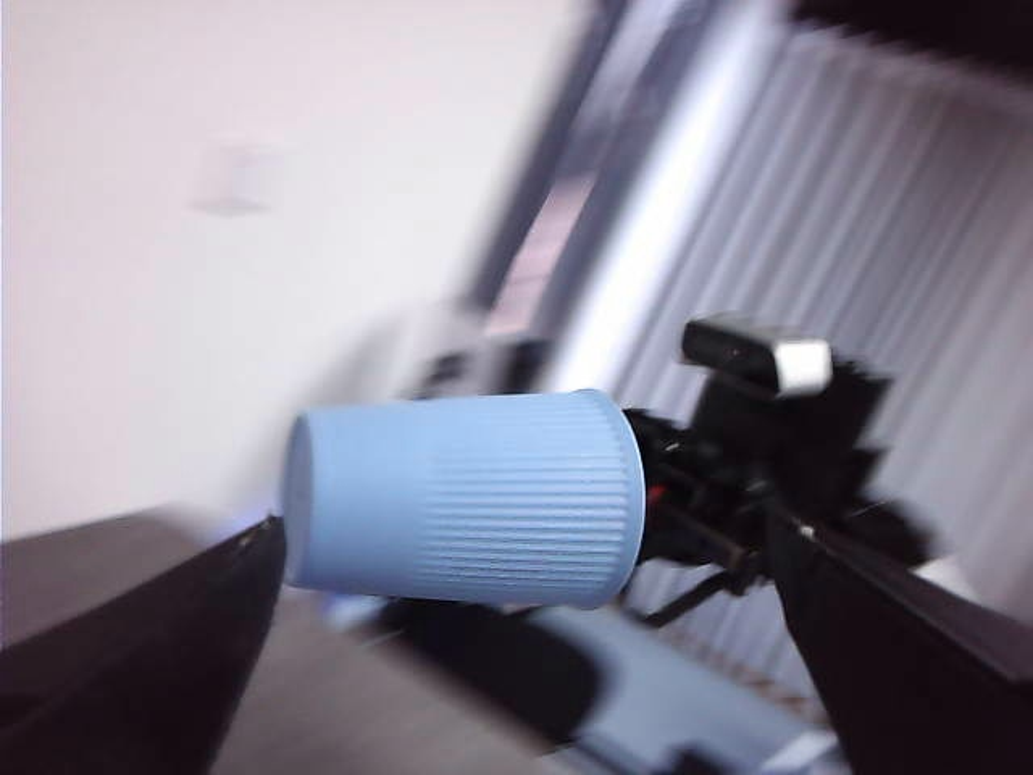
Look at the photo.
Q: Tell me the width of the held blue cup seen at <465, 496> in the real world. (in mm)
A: 71mm.
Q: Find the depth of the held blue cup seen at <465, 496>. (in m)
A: 0.239m.
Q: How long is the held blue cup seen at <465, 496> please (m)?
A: 0.122m.
